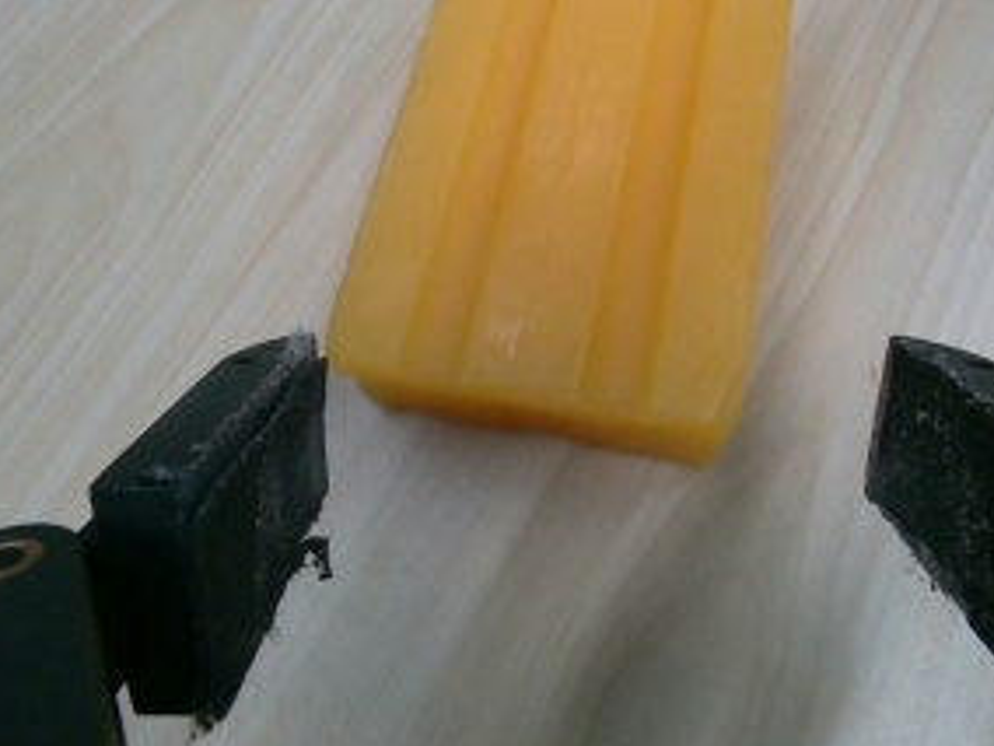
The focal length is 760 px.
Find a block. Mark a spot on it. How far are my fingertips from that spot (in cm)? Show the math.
Where the fingertips would meet: at (601, 376), depth ≈ 11.2 cm
Block: at (579, 176), depth ≈ 13.4 cm
Ahead = object depth - fingertip depth = 13.4 - 11.2 = 2.2 cm
Right of the fingertips ≈ -0.2 cm
Down from the fingertips ≈ -3.4 cm
Total distance = sqrt(ahead^2 + right^2 + down^2) = sqrt(2.2^2 + (-0.2)^2 + (-3.4)^2) = 4.1 cm
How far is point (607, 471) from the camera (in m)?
0.145
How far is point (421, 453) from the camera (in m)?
0.151
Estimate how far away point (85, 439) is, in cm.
16.1
